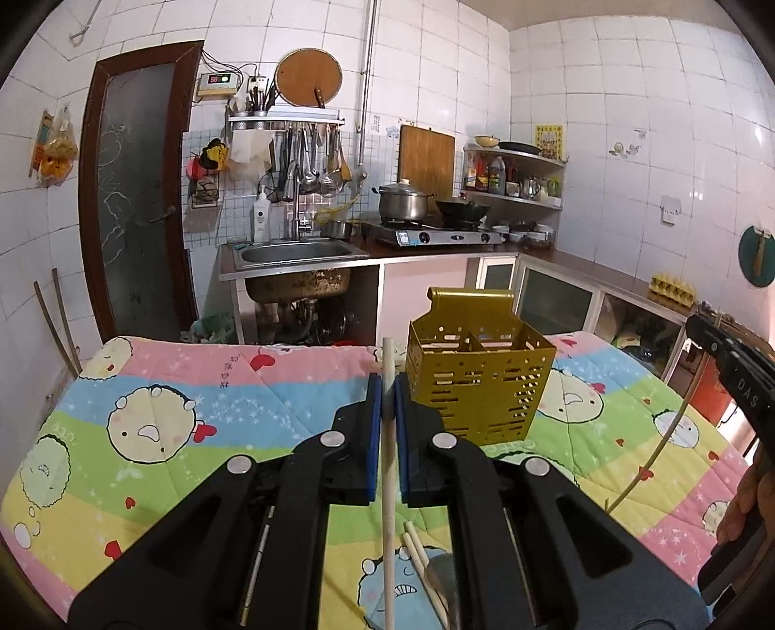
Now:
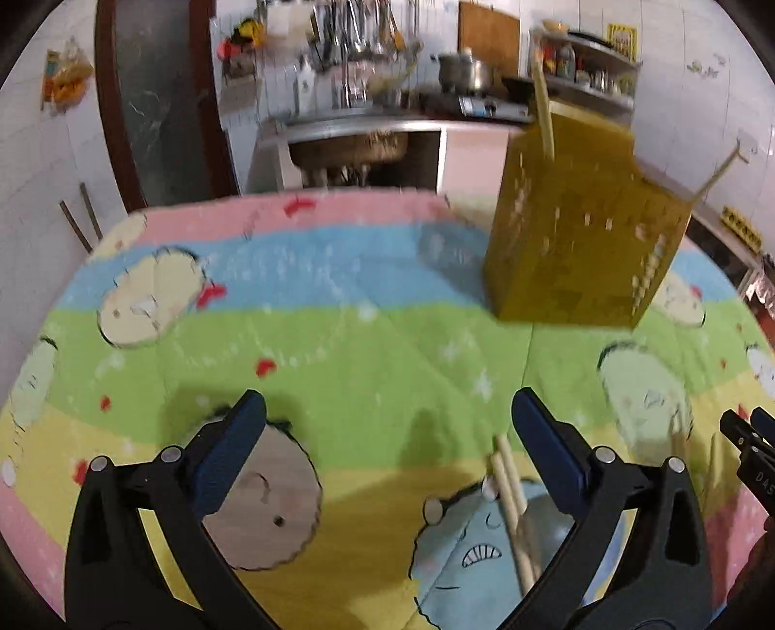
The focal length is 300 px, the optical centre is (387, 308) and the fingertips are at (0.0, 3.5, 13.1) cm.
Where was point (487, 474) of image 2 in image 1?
[402, 545]
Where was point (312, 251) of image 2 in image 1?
[275, 401]
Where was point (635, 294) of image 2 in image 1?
[516, 418]
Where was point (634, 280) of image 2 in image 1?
[511, 411]
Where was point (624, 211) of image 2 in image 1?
[490, 369]
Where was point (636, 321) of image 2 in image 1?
[524, 433]
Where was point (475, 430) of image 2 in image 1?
[393, 520]
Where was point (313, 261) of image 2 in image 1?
[277, 411]
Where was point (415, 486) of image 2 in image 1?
[356, 553]
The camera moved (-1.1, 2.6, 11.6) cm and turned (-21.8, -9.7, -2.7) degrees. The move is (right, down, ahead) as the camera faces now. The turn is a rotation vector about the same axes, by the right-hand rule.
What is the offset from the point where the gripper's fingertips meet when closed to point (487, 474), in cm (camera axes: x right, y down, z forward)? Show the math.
Match in image 1: (402, 545)
Lens distortion: too large to triangulate
Depth ~ 13.9 cm
Right of the camera ~ 5.5 cm
Down from the camera ~ 9.0 cm
From the fingertips = (right, down, depth) - fingertips = (5.5, 9.0, 13.9) - (0.0, 3.5, 13.1) = (5.5, 5.5, 0.8) cm
Between the fingers? no
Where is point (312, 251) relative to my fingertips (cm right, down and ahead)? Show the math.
Match in image 1: (275, 401)
Lens distortion: too large to triangulate
Depth ~ 27.1 cm
Right of the camera ~ -7.0 cm
Down from the camera ~ -5.4 cm
From the fingertips = (right, down, depth) - fingertips = (-7.0, -5.4, 27.1) - (0.0, 3.5, 13.1) = (-7.0, -8.9, 14.0) cm
Between the fingers? no
